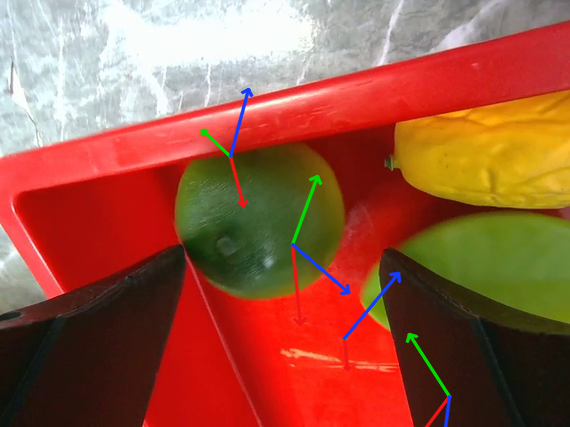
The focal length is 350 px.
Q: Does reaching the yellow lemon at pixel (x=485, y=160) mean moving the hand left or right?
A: Right
